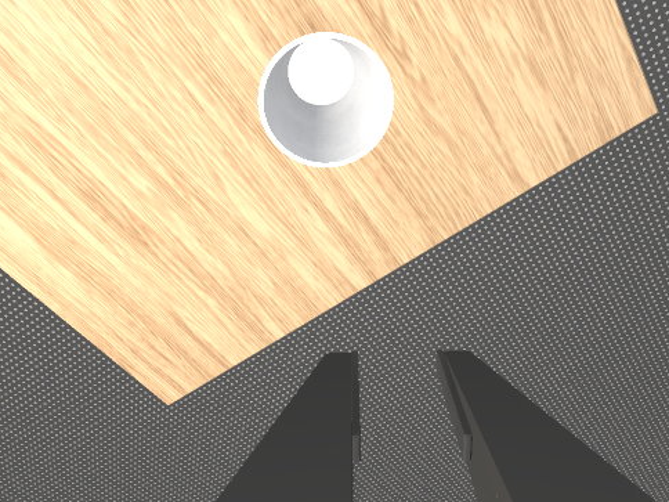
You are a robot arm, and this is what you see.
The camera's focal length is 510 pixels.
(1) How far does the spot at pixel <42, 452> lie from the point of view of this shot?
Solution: 161.0 cm
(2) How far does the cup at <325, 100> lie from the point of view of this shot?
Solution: 38.2 cm
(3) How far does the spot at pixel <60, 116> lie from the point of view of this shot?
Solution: 38.2 cm
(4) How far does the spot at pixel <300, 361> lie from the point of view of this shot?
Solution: 148.7 cm
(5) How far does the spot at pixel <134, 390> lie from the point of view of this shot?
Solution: 150.5 cm
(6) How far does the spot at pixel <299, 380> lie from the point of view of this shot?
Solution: 152.4 cm
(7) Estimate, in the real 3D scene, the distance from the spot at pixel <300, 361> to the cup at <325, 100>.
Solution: 118.9 cm
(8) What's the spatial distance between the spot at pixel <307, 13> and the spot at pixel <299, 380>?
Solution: 129.4 cm
